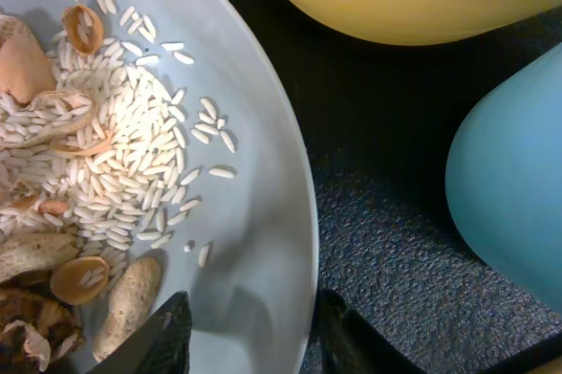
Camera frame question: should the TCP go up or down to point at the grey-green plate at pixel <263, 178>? up
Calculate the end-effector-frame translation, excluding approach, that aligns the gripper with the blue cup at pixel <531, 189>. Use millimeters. right: 44; up: 49
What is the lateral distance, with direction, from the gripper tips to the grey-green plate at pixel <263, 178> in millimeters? right: 2
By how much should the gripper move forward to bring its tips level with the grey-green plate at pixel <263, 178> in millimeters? 15
